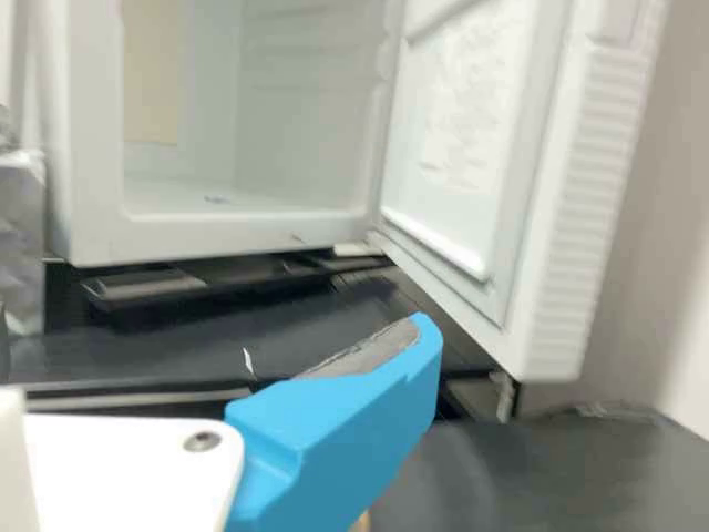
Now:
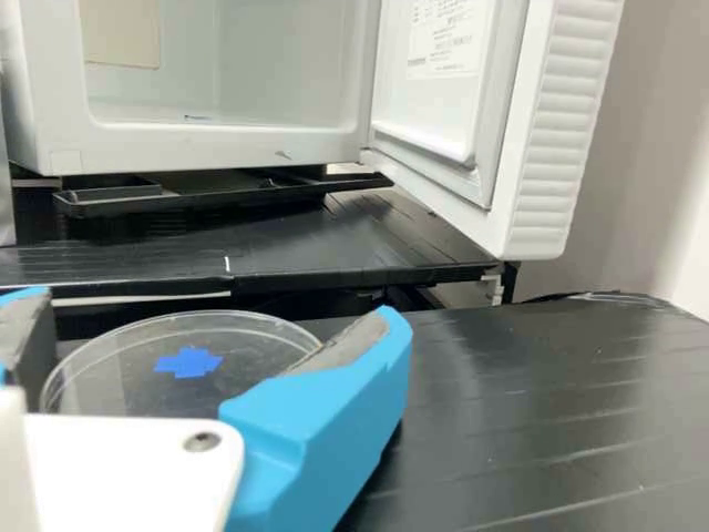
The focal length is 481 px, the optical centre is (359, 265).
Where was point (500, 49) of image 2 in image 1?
[516, 186]
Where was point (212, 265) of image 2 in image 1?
[232, 360]
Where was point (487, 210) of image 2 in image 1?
[503, 329]
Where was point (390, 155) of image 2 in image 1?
[400, 245]
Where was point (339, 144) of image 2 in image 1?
[349, 227]
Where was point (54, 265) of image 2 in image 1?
[80, 359]
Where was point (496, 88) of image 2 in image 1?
[513, 219]
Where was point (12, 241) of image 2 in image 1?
[40, 330]
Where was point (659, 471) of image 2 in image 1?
out of view
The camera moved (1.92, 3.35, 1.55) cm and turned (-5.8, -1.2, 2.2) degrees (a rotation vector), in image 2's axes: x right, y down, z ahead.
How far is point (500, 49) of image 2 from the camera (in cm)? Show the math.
Match in image 1: (516, 186)
Lens distortion: small
With the camera's turn undone = (516, 186) rotated by (5.8, 1.2, -2.2) degrees = (527, 128)
Parallax in y = 128 - 49 = 79 px
Pixels from centre = 128 - 265 = -137 px
Depth = (focal length * move down - pixels from centre * move ahead) / parallax = (481 * 3.35 - (-137) * 1.55) / 79 = (1611.35 - (-212.35)) / 79 = 1823.7 / 79 = 23.1 cm
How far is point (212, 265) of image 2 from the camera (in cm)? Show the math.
Match in image 1: (232, 360)
Lens distortion: small
With the camera's turn undone = (232, 360) rotated by (5.8, 1.2, -2.2) degrees = (247, 314)
Parallax in y = 314 - 265 = 49 px
Pixels from centre = 314 - 265 = 49 px
Depth = (focal length * move down - pixels from centre * move ahead) / parallax = (481 * 3.35 - 49 * 1.55) / 49 = (1611.35 - 75.95) / 49 = 1535.4 / 49 = 31.3 cm
